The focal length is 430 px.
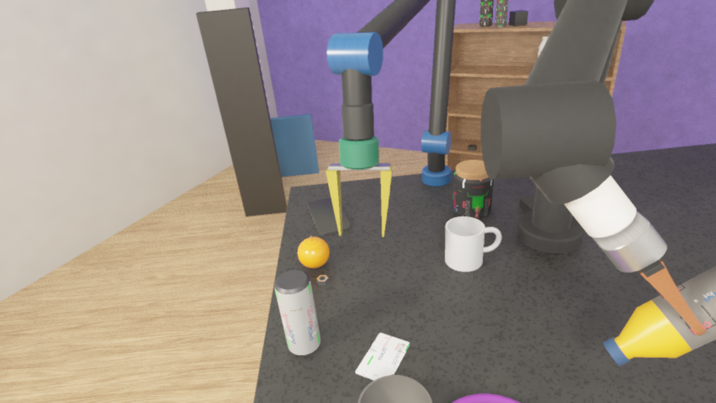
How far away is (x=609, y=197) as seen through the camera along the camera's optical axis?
43.6cm

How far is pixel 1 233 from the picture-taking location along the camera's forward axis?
222.5 cm

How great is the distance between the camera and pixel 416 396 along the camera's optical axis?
0.58 m

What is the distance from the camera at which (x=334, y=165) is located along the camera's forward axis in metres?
0.69

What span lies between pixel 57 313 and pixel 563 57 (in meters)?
2.51

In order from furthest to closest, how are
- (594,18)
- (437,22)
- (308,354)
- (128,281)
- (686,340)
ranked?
(128,281), (437,22), (308,354), (594,18), (686,340)

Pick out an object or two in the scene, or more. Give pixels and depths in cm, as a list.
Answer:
- can (298, 312): 63.2 cm
- card (383, 357): 66.3 cm
- mug (468, 247): 79.8 cm
- bottle (667, 325): 47.0 cm

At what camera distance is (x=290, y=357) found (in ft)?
2.22

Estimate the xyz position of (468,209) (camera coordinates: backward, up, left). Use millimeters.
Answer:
(-971, -17, -250)

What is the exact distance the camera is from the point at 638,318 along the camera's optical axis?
49.5 cm

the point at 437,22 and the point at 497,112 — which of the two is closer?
the point at 497,112

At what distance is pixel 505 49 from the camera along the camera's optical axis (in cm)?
221.6

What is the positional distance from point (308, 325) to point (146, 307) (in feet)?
5.90

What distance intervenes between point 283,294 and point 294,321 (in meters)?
0.05

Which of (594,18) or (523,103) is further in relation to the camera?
(594,18)

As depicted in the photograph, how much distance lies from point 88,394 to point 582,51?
6.628 ft

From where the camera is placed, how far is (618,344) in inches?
19.95

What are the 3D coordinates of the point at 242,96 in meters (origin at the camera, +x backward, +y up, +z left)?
(-2.454, 0.599, 0.658)
